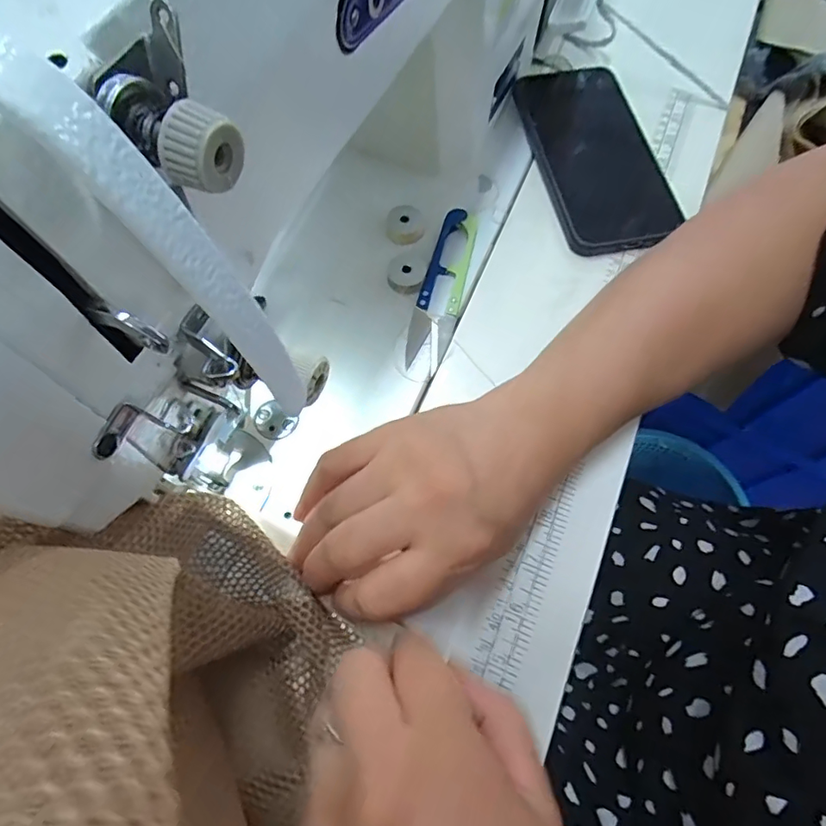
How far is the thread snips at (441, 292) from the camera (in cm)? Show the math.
Edge pixels: (461, 208), (407, 370)
Physical span parallel to the image plane: about 10.9 cm
Apparent span = sqrt((461 - 407)^2 + (370 - 208)^2) = 171 px
Focal length: about 520 px
Distance = focal length * physical span / apparent span = 520 * 10.9 / 171 = 33.1 cm
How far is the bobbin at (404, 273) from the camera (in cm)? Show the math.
Edge pixels: (407, 252), (407, 294)
Physical span parallel to the image plane: about 2.7 cm
Apparent span = 294 - 252 = 42 px
Distance = focal length * physical span / apparent span = 520 * 2.7 / 42 = 33.4 cm
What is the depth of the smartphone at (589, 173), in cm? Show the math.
Edge pixels: (563, 70), (633, 249)
Physical span parallel to the image plane: about 13.9 cm
Apparent span = sqrt((633 - 563)^2 + (249 - 70)^2) = 192 px
Distance = focal length * physical span / apparent span = 520 * 13.9 / 192 = 37.6 cm
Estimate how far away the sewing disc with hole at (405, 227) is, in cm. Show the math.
Edge pixels: (404, 205), (404, 245)
Physical span parallel to the image plane: about 2.7 cm
Apparent span = 245 - 205 = 40 px
Distance = focal length * physical span / apparent span = 520 * 2.7 / 40 = 35.1 cm
